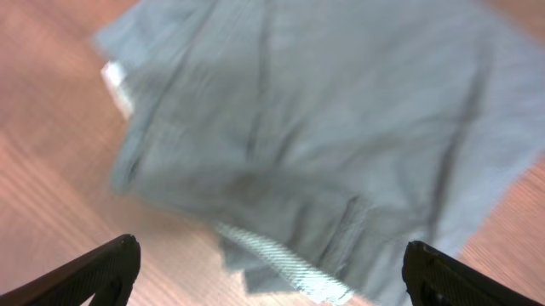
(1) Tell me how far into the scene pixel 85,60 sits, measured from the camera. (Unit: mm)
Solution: ~261 mm
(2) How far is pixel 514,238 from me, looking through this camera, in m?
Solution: ~0.307 m
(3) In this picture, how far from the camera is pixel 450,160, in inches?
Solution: ~10.8 in
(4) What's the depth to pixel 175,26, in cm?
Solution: ~25.5 cm
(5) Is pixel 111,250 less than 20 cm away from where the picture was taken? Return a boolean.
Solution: true
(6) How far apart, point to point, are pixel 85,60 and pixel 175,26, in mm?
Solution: ~93 mm
